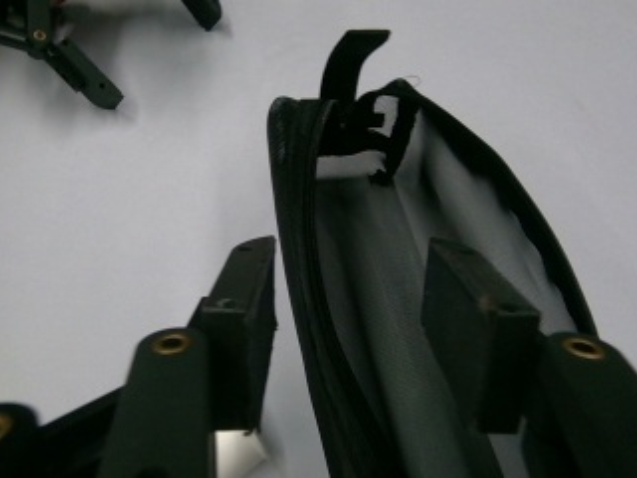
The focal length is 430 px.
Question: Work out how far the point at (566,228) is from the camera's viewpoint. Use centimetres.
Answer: 22.1

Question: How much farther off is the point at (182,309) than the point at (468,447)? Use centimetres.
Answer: 2.9

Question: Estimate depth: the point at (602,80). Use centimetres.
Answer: 28.4

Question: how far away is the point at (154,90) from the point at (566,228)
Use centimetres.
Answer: 25.2

